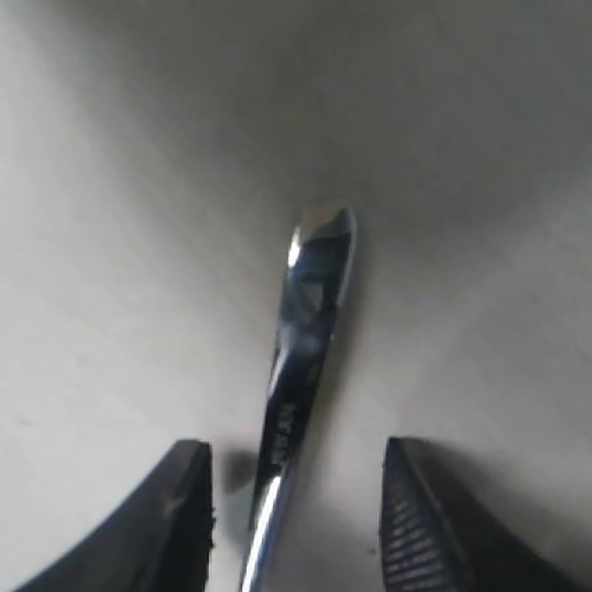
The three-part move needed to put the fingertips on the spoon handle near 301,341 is 0.1 cm to the right, 2.6 cm up and 0.4 cm forward.
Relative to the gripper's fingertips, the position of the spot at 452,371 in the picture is higher.
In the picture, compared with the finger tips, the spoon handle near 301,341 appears higher.
